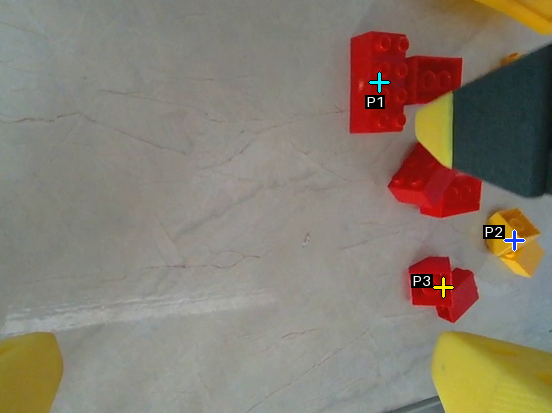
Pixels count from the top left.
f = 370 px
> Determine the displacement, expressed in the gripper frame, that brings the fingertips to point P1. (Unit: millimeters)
Right: 88 millimetres / up: 42 millimetres / forward: 184 millimetres.
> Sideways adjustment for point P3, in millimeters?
Right: 164 millimetres.
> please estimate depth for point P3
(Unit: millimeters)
303 millimetres.
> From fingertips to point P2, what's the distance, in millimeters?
338 millimetres.
